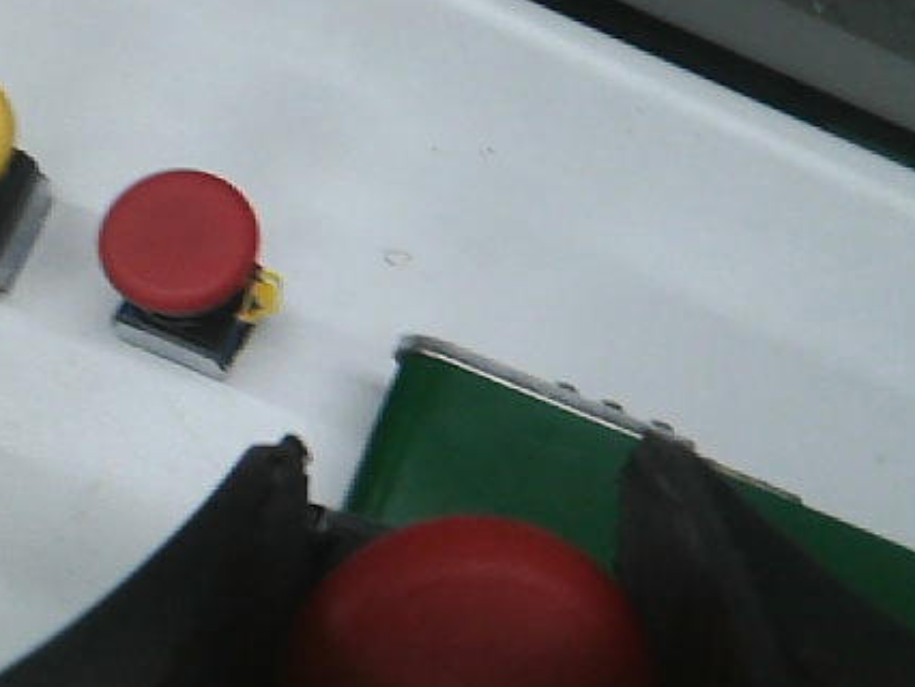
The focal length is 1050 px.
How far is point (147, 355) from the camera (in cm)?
32.3
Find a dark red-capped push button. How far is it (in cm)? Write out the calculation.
Position in the image: (181, 235)
Endpoints: (99, 243), (258, 243)
Span in the image = 258 − 99 = 159 px
True span ≈ 3.8 cm
Depth = focal length × true span / span in the image = 1050 × 3.8 / 159 = 25.1 cm
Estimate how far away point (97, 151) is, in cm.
34.1
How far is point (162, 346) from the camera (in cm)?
30.8
